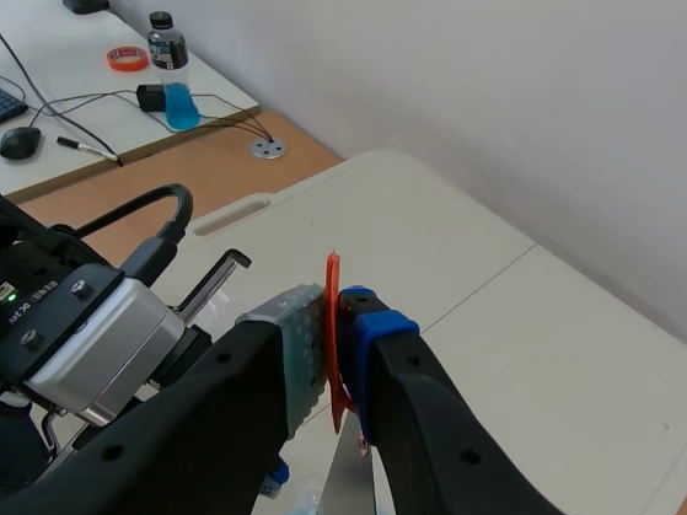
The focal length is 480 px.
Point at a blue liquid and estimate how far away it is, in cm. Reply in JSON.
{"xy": [182, 116], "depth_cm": 103.7}
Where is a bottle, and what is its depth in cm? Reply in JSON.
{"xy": [166, 42], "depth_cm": 90.5}
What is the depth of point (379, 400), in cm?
9.7
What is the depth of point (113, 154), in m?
0.964
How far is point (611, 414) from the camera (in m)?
0.476
